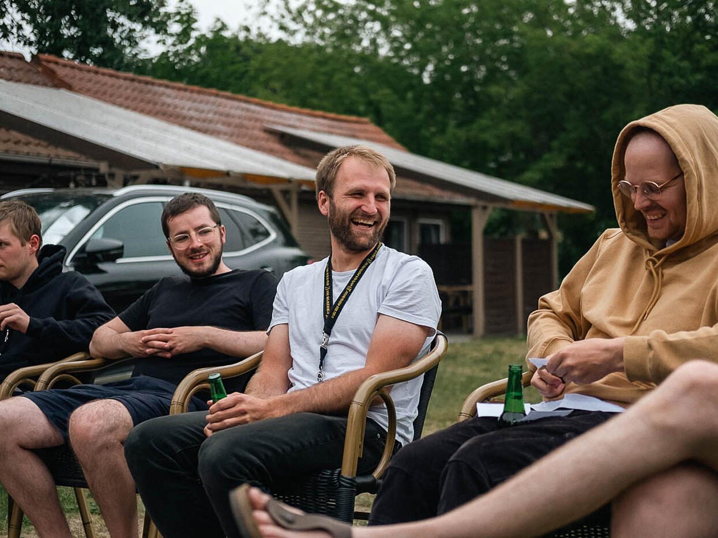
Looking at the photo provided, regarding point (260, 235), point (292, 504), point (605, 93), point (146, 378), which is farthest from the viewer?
point (605, 93)

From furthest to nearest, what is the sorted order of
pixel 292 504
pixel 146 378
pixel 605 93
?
pixel 605 93 → pixel 146 378 → pixel 292 504

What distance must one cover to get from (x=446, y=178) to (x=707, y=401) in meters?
13.8

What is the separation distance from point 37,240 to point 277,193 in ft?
29.3

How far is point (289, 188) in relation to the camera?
43.5 feet

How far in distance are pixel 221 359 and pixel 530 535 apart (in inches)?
81.9

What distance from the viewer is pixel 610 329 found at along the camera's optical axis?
2929 mm

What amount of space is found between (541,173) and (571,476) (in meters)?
25.0

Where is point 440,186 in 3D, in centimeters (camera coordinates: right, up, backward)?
(144, 146, -1630)

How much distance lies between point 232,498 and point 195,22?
20.1m

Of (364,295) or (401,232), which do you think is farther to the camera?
(401,232)

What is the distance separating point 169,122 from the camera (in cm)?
1685

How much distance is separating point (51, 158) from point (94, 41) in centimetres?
239

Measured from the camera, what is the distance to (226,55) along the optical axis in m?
33.6

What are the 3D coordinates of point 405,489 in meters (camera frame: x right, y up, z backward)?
(0.13, -0.63, -2.63)

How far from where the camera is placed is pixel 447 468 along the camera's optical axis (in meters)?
2.53

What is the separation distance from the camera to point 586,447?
212cm

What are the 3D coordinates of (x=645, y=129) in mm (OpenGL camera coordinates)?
(901, 438, -2888)

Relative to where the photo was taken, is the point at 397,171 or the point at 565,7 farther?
the point at 565,7

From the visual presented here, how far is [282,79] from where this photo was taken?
37558 mm

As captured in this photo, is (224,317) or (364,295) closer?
(364,295)

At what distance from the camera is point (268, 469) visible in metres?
2.90

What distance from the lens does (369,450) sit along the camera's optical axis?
314cm
